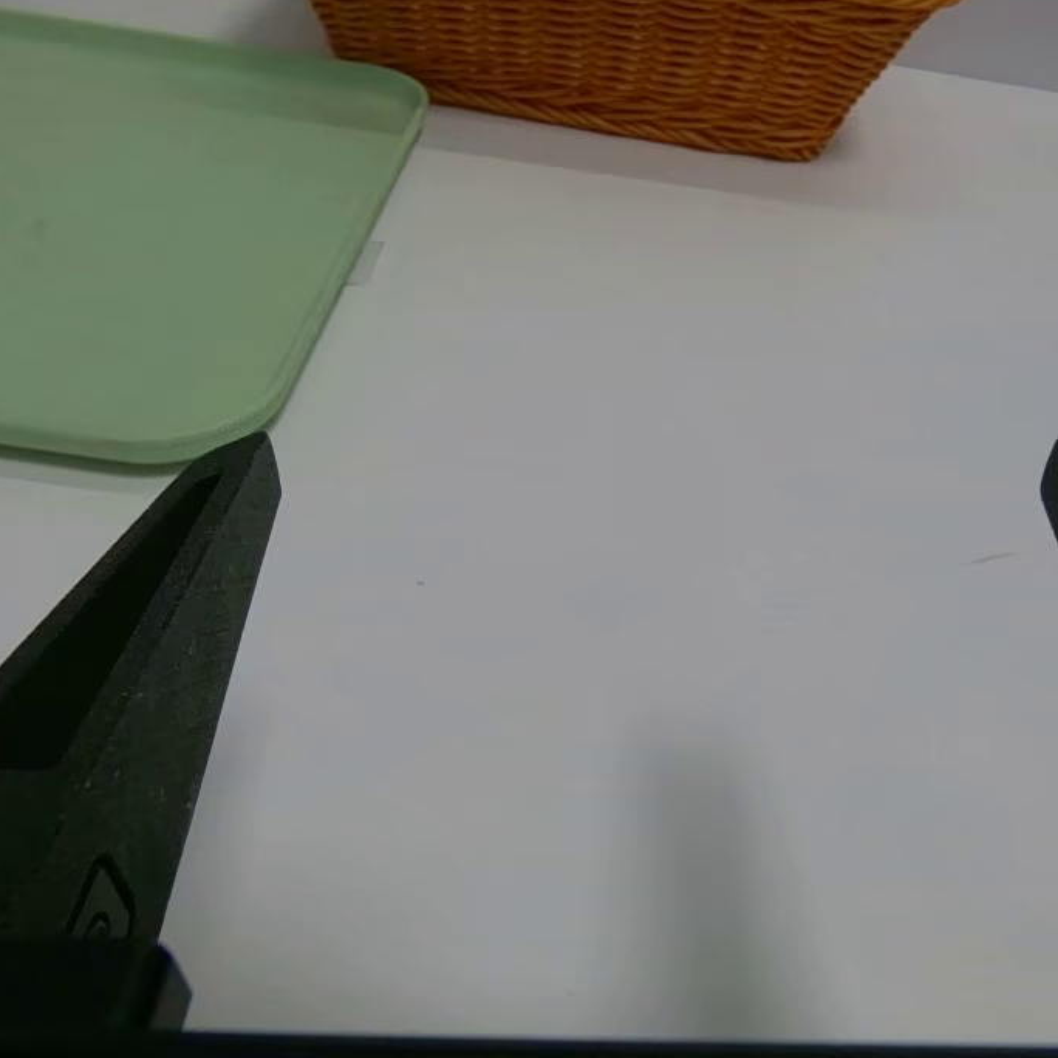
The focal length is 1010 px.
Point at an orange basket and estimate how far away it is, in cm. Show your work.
Location: (710, 47)
Edges: (336, 52), (896, 52)
Size in the image = 896 - 336 = 560 px
Real size ≈ 23.9 cm
Depth = focal length · real size / size in the image = 1010 · 23.9 / 560 = 43.1 cm
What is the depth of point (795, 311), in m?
0.358
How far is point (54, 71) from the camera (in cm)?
42.4
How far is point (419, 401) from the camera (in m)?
0.295
